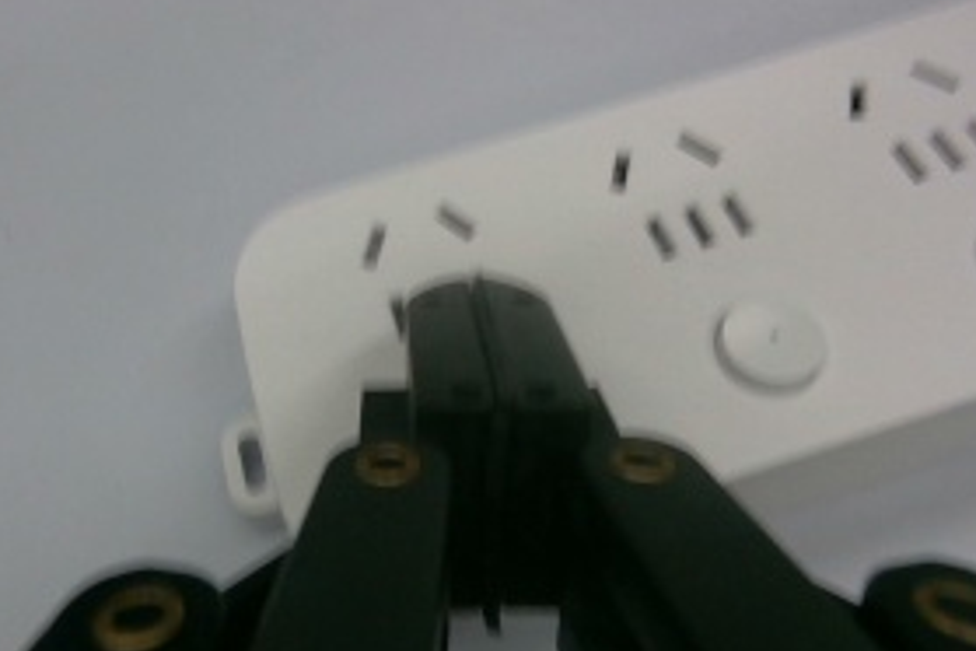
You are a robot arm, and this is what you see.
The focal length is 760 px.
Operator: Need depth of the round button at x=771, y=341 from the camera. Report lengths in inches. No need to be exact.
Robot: 4 inches
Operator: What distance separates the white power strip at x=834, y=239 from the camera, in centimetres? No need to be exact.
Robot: 12 centimetres
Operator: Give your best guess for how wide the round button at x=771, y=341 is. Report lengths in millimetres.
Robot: 15 millimetres
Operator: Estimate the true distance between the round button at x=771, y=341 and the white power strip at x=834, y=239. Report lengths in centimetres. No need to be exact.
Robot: 2 centimetres
